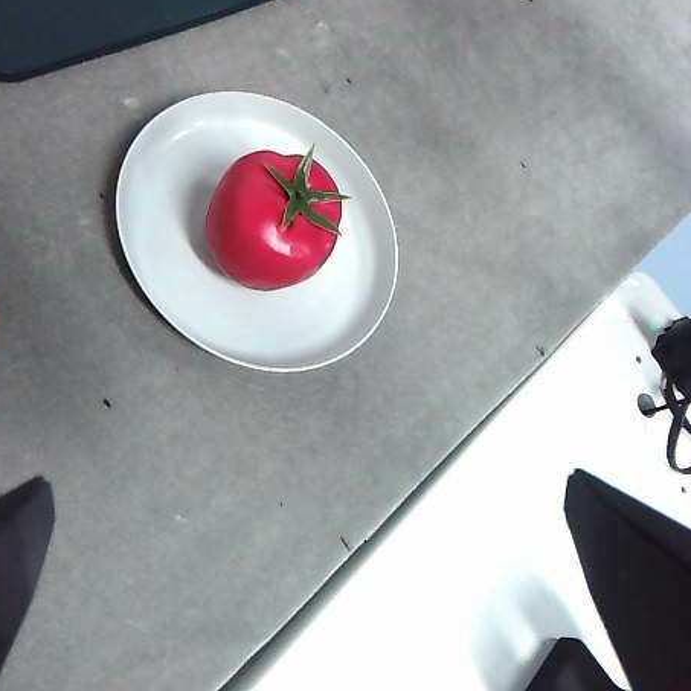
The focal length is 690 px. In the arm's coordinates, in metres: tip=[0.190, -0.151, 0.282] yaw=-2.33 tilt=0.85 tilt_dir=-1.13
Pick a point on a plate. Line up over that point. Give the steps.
Plate: at (180, 279)
Going straight down, the gripper lands at: (112, 587)
Gap right in the picture ~ 0.019 m
Gap up in the picture ~ 0.171 m
Picture right, in the arm's axes = (cos(yaw), sin(yaw)) = (cos(-2.33), sin(-2.33)) = (-0.688, -0.725)
Picture up, in the arm's axes = (-sin(yaw), cos(yaw)) = (0.725, -0.688)
Move = gap right * picture right + gap up * picture up = 0.019 * (-0.688, -0.725) + 0.171 * (0.725, -0.688) = (0.111, -0.131) m
Target = tip + move = (0.190, -0.151) + (0.111, -0.131) = (0.301, -0.282) m
Length of the move = sqrt(0.111**2 + (-0.131)**2) = 0.172 m
Already lined up (within 0.02 m)? 0.172 >= 0.02, so no
